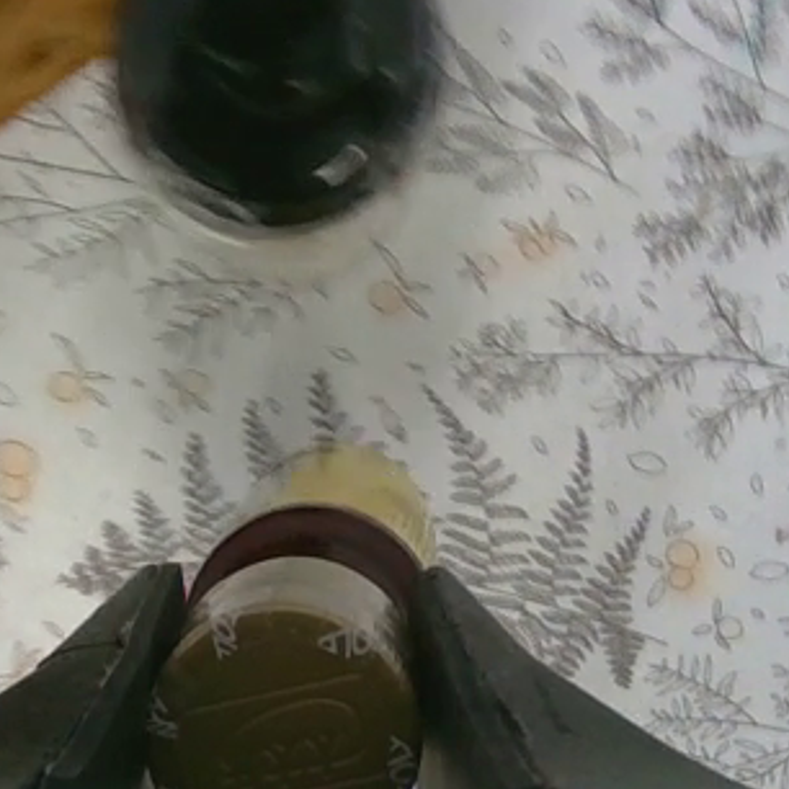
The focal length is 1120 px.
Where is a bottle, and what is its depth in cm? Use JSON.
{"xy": [279, 29], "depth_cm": 15.3}
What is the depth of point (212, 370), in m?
0.298
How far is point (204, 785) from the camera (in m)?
0.112
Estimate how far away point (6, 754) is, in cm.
8.2
